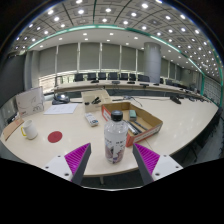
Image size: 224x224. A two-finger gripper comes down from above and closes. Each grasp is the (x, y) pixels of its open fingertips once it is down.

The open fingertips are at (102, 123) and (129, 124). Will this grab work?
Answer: Yes

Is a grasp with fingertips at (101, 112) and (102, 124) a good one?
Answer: No

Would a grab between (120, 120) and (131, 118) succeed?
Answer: No

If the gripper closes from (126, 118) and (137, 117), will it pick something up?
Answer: Yes

